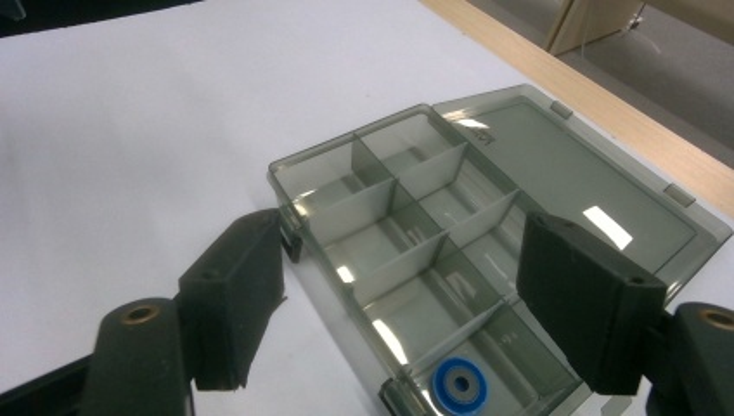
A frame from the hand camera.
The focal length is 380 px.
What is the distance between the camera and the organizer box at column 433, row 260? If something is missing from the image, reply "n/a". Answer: 238 millimeters.
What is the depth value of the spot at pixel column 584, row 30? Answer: 1554 millimeters.
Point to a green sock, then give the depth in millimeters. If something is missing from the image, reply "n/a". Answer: n/a
